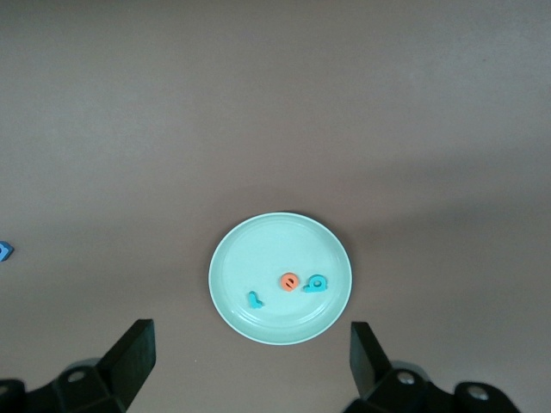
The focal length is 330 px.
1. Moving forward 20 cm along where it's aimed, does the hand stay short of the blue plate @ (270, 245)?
Yes.
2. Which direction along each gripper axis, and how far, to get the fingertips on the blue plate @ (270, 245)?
0.4 cm to the right; 2.9 cm down; 30.3 cm forward.
